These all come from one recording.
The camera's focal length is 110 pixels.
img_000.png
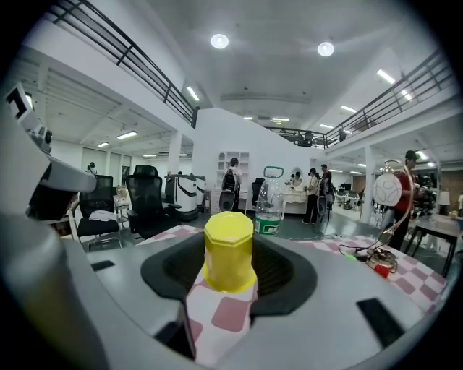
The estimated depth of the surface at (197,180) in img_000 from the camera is 300 centimetres.
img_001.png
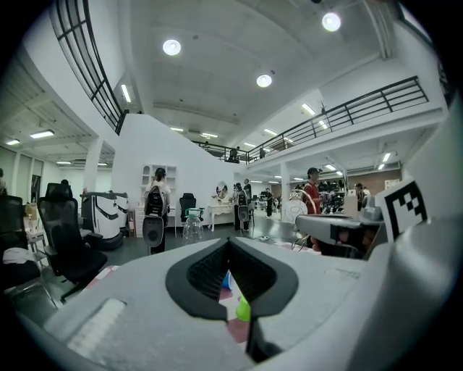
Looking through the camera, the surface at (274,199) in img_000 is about 34 centimetres away.
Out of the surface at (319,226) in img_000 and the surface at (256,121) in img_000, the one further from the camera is the surface at (256,121) in img_000.
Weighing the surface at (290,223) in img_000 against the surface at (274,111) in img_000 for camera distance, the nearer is the surface at (290,223) in img_000.
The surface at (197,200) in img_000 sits 296 centimetres from the camera.
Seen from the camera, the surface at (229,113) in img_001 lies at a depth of 588 centimetres.
